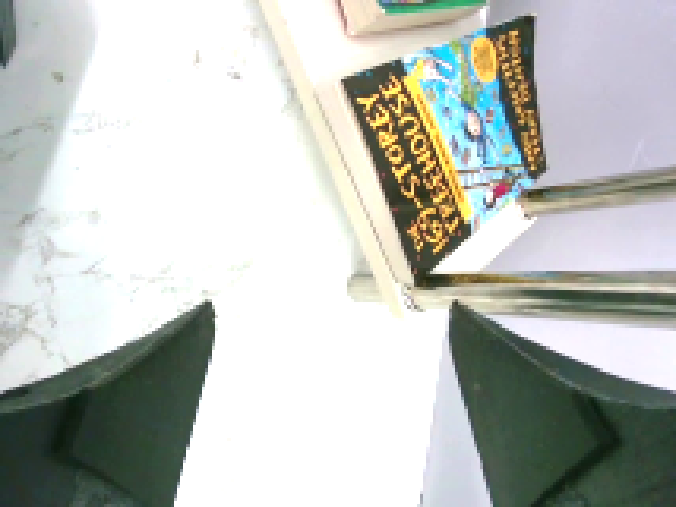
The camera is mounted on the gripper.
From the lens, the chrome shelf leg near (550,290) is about 20cm away.
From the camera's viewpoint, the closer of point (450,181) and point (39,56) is point (39,56).
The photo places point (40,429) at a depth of 6cm.
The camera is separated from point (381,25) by 25cm.
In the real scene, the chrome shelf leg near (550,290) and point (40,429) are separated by 20cm, point to point.
